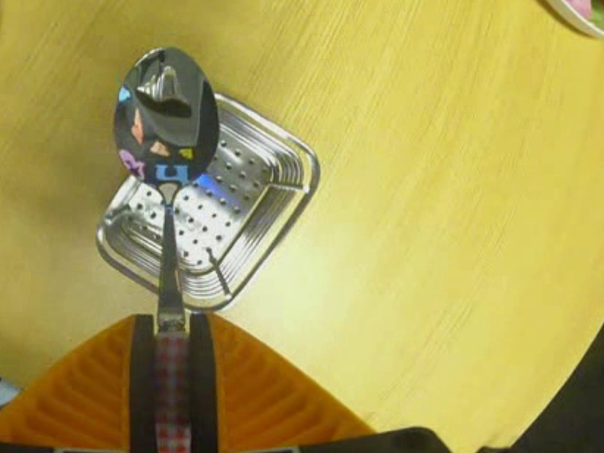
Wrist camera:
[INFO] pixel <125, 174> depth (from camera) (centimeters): 29.0
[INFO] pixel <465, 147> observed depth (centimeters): 34.3
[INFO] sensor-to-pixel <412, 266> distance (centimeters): 34.3
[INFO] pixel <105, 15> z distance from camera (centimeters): 27.2
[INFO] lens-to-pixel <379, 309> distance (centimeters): 34.1
